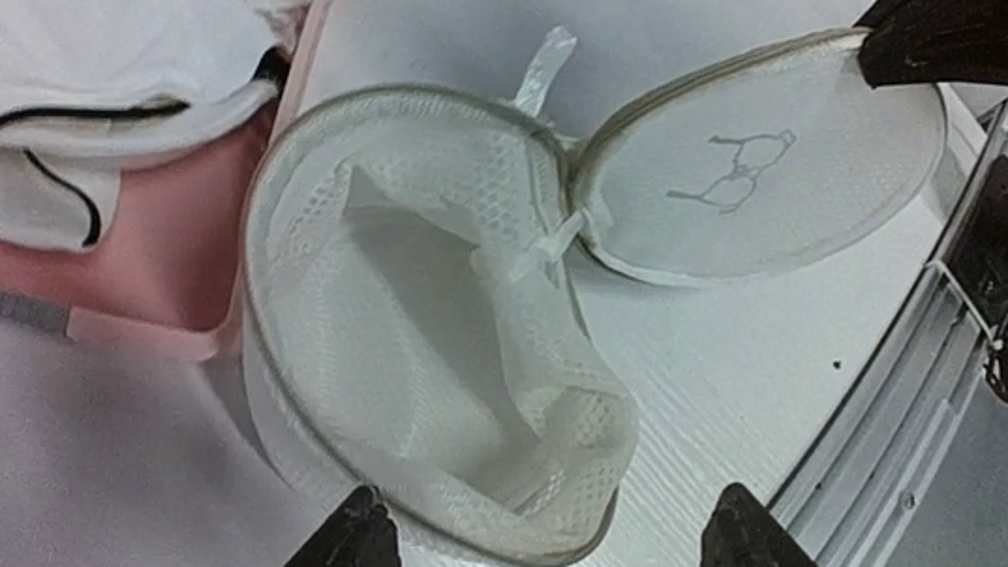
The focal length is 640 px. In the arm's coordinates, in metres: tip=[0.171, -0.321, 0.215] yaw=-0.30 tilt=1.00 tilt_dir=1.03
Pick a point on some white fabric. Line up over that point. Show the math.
White fabric: pixel (430, 359)
Where the gripper would land: (400, 515)
Error right in the image ≈ 0.004 m
Error up in the image ≈ 0.067 m
Image right, in the arm's axes = (cos(yaw), sin(yaw)) = (cos(-0.30), sin(-0.30)) = (0.955, -0.296)
Image up, in the arm's axes = (-sin(yaw), cos(yaw)) = (0.296, 0.955)
Move = error right · image right + error up · image up = 0.004 · (0.955, -0.296) + 0.067 · (0.296, 0.955) = (0.024, 0.063) m
Target = tip + move = (0.171, -0.321) + (0.024, 0.063) = (0.195, -0.258) m
Length of the move = √(0.024² + 0.063²) = 0.067 m
Lined up before the move (within 0.02 m)? 0.067 ≥ 0.02, so no
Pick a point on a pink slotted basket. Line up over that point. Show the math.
Pink slotted basket: pixel (154, 290)
Where the gripper would land: (400, 515)
Error right in the image ≈ -0.128 m
Error up in the image ≈ 0.087 m
Image right, in the arm's axes = (cos(yaw), sin(yaw)) = (cos(-0.30), sin(-0.30)) = (0.955, -0.296)
Image up, in the arm's axes = (-sin(yaw), cos(yaw)) = (0.296, 0.955)
Move = error right · image right + error up · image up = -0.128 · (0.955, -0.296) + 0.087 · (0.296, 0.955) = (-0.096, 0.121) m
Target = tip + move = (0.171, -0.321) + (-0.096, 0.121) = (0.075, -0.200) m
Length of the move = √((-0.096)² + 0.121²) = 0.154 m
Lined up before the move (within 0.02 m)? 0.154 ≥ 0.02, so no
